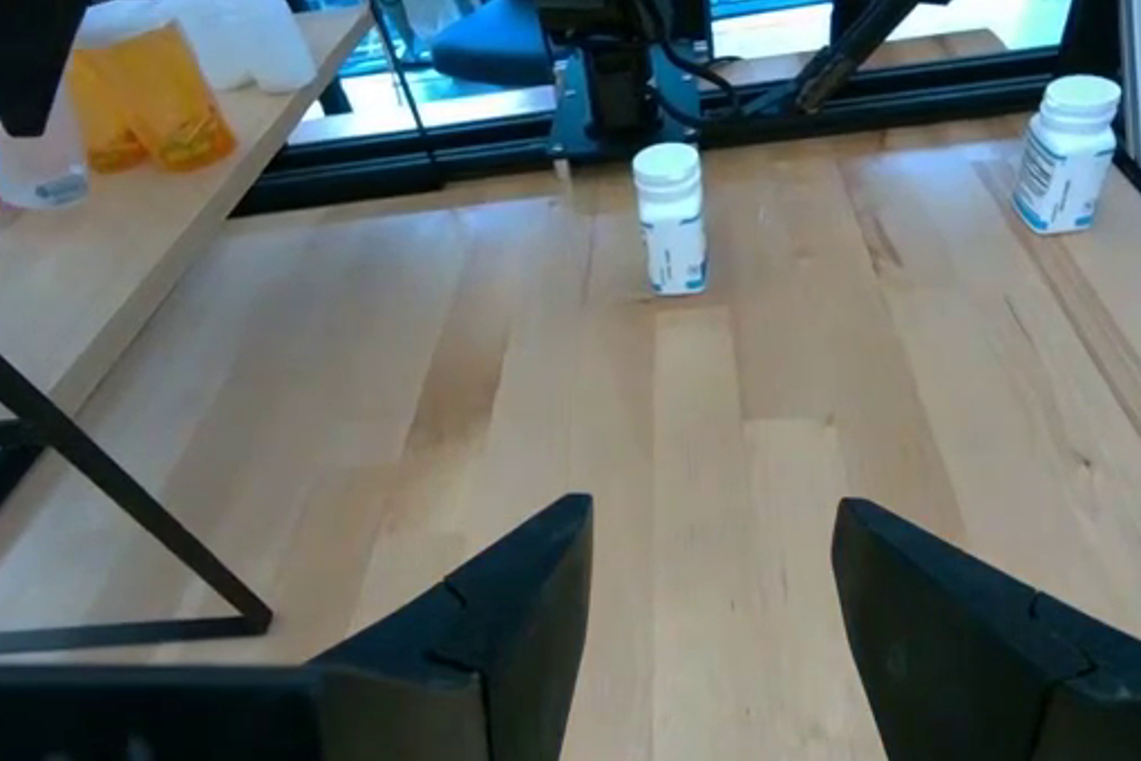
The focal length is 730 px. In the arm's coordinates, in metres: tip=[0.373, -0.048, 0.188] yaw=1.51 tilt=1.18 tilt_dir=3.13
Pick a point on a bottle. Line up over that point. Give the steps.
Bottle: pixel (1072, 142)
Going straight down, the gripper lands: below the picture
Error right in the picture ≈ 0.224 m
Error up in the picture ≈ 0.350 m
Picture right, in the arm's axes = (cos(yaw), sin(yaw)) = (cos(1.51), sin(1.51)) = (0.061, 0.998)
Picture up, in the arm's axes = (-sin(yaw), cos(yaw)) = (-0.998, 0.061)
Move = error right × picture right + error up × picture up = 0.224 × (0.061, 0.998) + 0.350 × (-0.998, 0.061) = (-0.336, 0.245) m
Goal = tip + move = (0.373, -0.048) + (-0.336, 0.245) = (0.037, 0.197) m
Distance to move = √((-0.336)² + 0.245²) = 0.416 m
Lined up before moving (within 0.02 m)? 0.416 ≥ 0.02, so no
